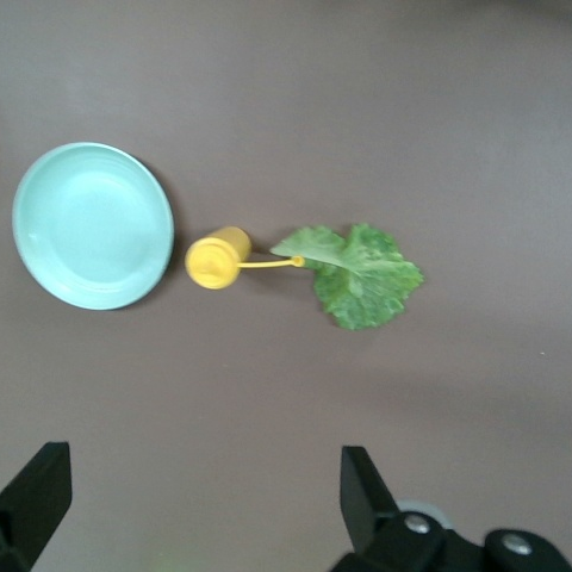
- I need the width of the mint green plate near <92, 221>. I need it in millimeters. Tell me briefly.
- 202 mm, roughly.
- So how far away from us is the mint green plate near <92, 221> in this picture in millimeters? Tell me briefly.
- It's about 569 mm away.
- From the camera, how far is the lettuce leaf near <365, 280> in millimeters? Tell me briefly.
- Somewhere near 528 mm.
